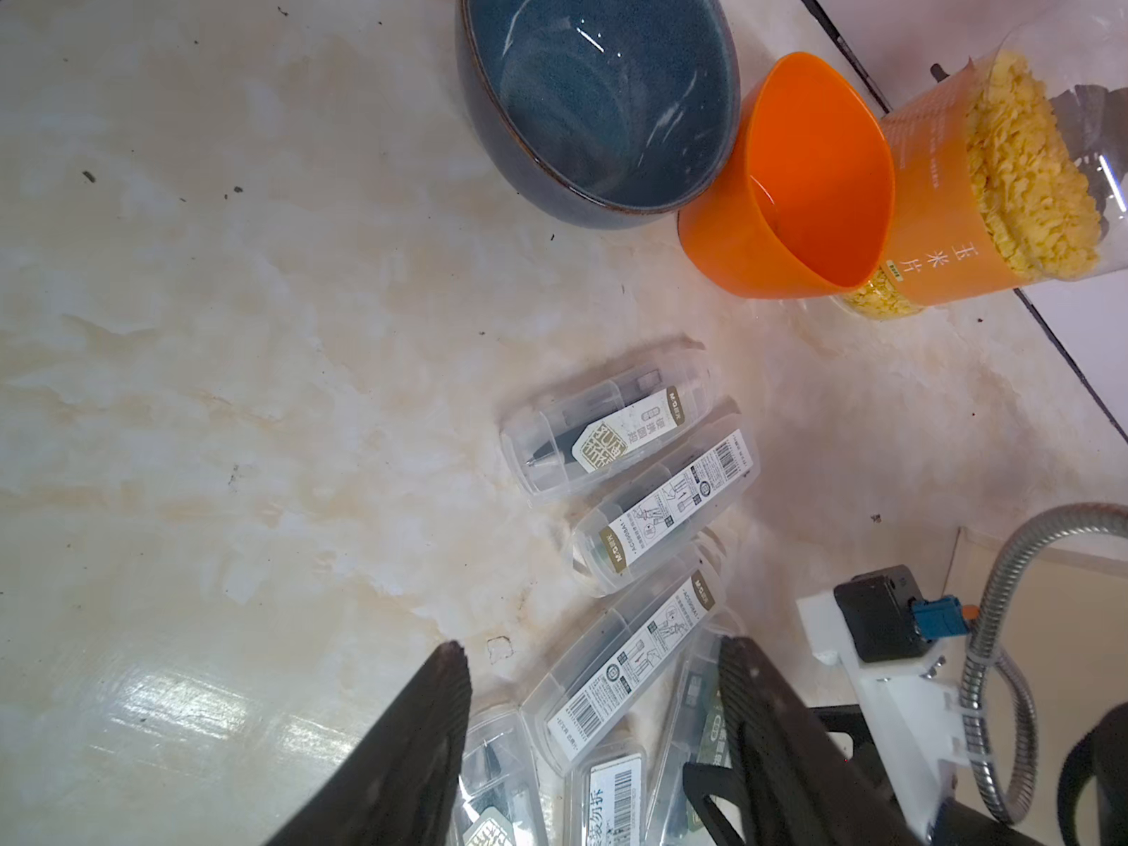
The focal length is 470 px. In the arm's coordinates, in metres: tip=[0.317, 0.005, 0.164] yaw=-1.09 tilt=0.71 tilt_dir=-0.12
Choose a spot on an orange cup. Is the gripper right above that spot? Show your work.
Orange cup: at (788, 204)
Going straight down, the gripper lands at: (452, 546)
Error right in the picture ≈ 0.215 m
Error up in the picture ≈ 0.201 m
Picture right, in the arm's axes = (cos(yaw), sin(yaw)) = (cos(-1.09), sin(-1.09)) = (0.462, -0.887)
Picture up, in the arm's axes = (-sin(yaw), cos(yaw)) = (0.887, 0.462)
Move = error right * picture right + error up * picture up = 0.215 * (0.462, -0.887) + 0.201 * (0.887, 0.462) = (0.278, -0.098) m
New position = tip + move = (0.317, 0.005) + (0.278, -0.098) = (0.595, -0.093) m
Length of the move = sqrt(0.278^2 + (-0.098)^2) = 0.295 m
Lined up (within 0.02 m)? 0.295 >= 0.02, so no
